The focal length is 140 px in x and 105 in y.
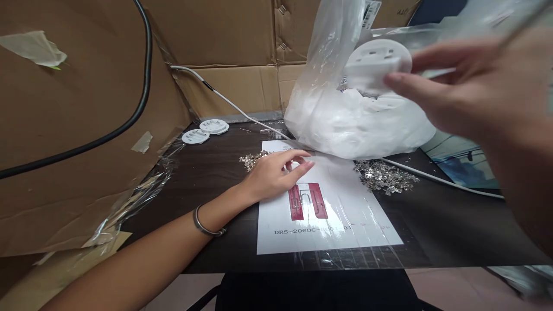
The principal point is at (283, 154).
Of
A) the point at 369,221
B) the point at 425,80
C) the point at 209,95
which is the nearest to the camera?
the point at 425,80

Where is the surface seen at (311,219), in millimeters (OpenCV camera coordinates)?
(45, 140, 221)

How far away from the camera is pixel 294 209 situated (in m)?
0.23

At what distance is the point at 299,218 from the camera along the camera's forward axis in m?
0.22

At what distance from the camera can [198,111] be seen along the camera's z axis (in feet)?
1.28

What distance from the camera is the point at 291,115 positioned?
0.980ft

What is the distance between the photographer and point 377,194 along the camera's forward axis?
254 mm

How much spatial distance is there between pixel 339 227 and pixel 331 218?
0.02 metres

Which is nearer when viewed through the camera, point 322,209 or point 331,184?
point 322,209

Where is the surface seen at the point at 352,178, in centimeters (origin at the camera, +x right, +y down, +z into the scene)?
(14.0, 6.4, 27.9)

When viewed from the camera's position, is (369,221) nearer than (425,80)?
No

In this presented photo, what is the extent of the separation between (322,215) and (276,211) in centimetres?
7.8

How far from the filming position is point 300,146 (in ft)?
1.13

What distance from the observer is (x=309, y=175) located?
284mm

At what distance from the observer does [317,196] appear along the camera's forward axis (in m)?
0.25

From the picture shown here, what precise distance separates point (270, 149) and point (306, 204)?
0.18 metres

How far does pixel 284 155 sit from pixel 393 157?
28.8cm

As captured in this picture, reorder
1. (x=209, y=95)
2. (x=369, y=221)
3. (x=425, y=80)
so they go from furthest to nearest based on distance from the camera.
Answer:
(x=209, y=95) > (x=369, y=221) > (x=425, y=80)

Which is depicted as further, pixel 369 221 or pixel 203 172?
pixel 203 172

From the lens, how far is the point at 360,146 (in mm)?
276

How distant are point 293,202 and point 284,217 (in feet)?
0.11

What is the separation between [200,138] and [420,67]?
431mm

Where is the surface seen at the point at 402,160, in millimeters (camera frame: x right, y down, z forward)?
(276, 16, 318)
